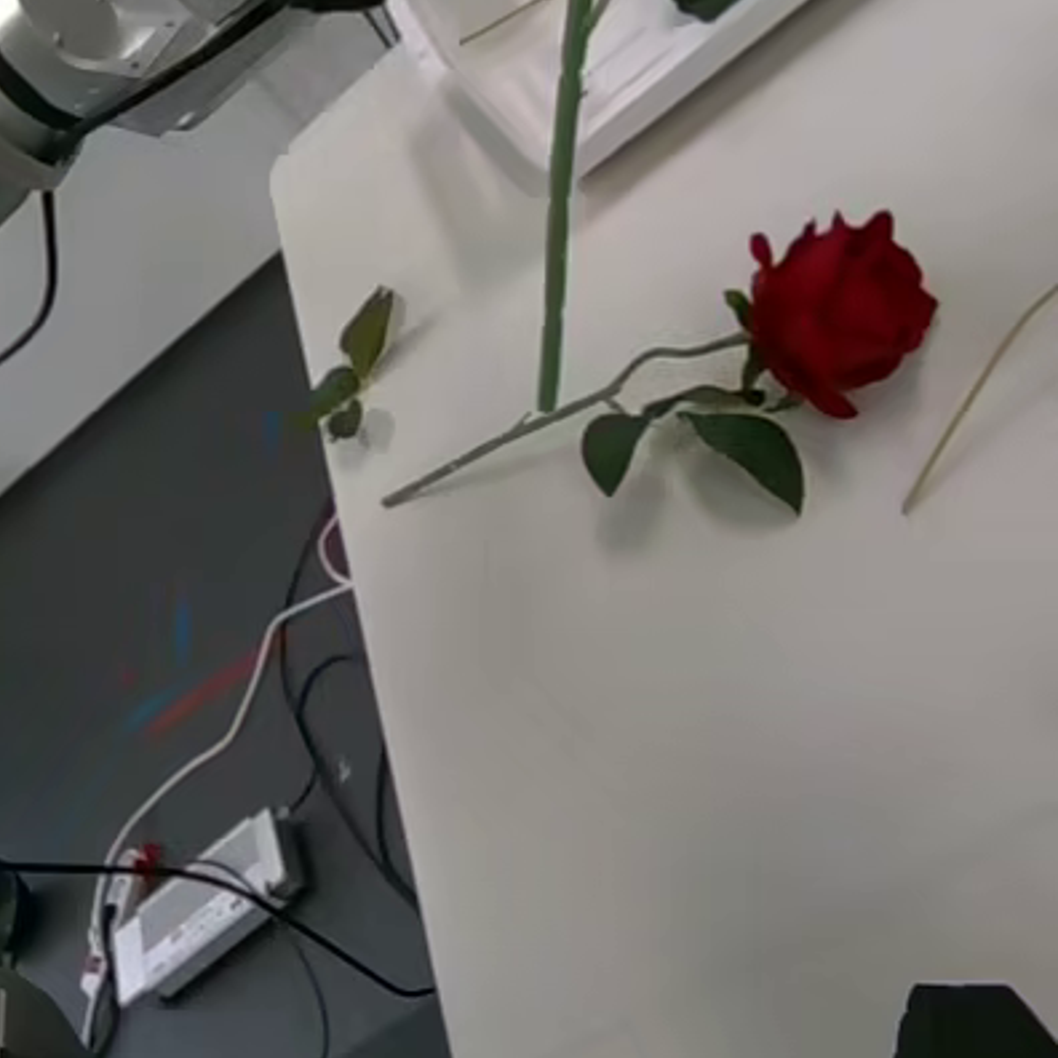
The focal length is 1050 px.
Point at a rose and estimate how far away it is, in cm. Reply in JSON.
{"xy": [842, 311], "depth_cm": 42.2}
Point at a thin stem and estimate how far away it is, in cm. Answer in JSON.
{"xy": [965, 404], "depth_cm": 41.6}
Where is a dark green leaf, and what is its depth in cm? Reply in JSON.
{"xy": [765, 452], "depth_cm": 45.1}
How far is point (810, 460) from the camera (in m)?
0.454
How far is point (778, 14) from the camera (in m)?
0.600
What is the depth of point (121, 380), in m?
2.855
